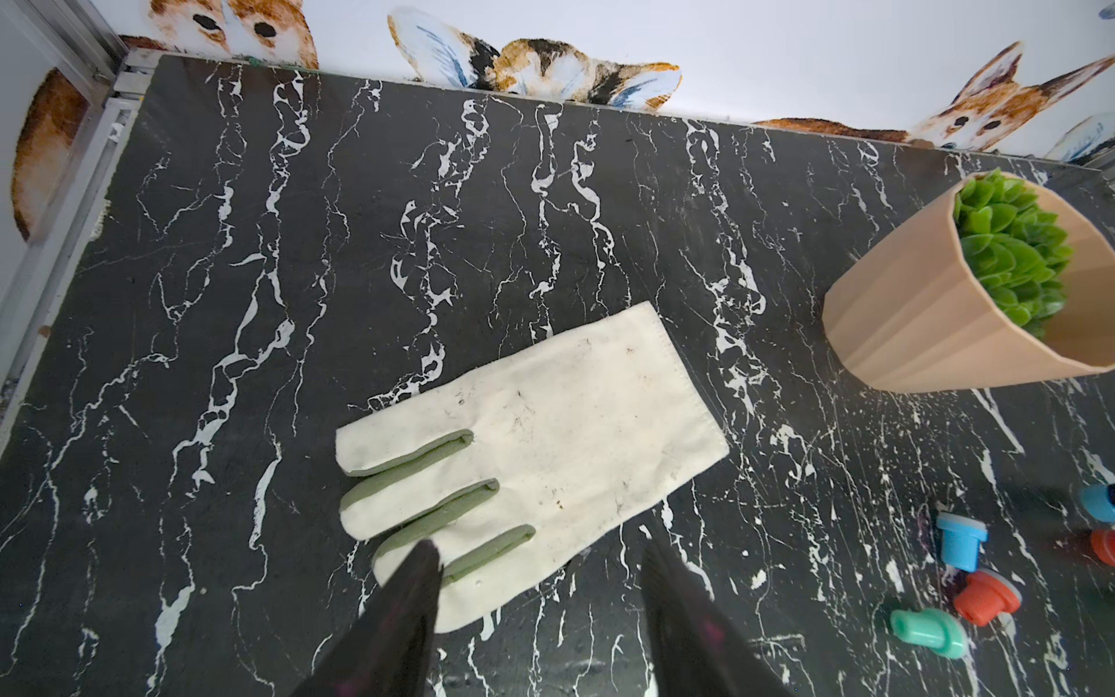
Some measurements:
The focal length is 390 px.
### To set a cup down as far from the flowerpot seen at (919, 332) as possible, which side of the image should it go on, left or right?
left

### Suppose the flowerpot was accidentally set down in the white glove's spot. To return it, should it go left or right in this view?
right

### If someone viewed this photo upside down, would the white glove look lower than the flowerpot to them?
no

### If a printer prints this photo starting from its bottom edge, which of the flowerpot or the white glove gets printed first?
the white glove

